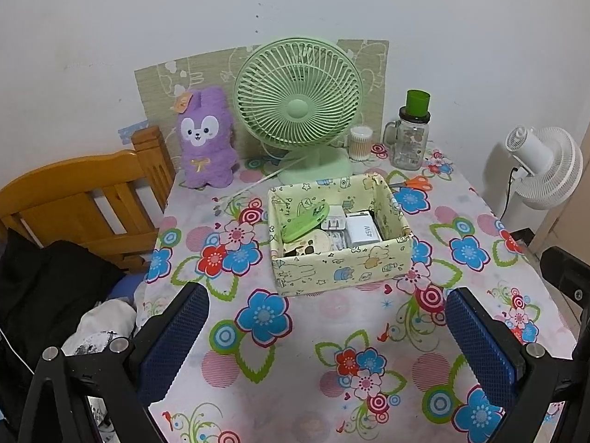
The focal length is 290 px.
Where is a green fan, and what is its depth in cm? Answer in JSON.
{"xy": [298, 107], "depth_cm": 42.6}
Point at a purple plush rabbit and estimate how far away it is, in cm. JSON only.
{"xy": [205, 138], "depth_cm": 55.3}
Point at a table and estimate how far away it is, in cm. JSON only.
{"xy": [480, 207], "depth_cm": 56.0}
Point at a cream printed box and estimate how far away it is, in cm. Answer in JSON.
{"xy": [341, 267], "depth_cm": 37.9}
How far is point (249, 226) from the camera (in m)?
0.529
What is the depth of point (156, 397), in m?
0.060
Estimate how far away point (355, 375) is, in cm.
32.3
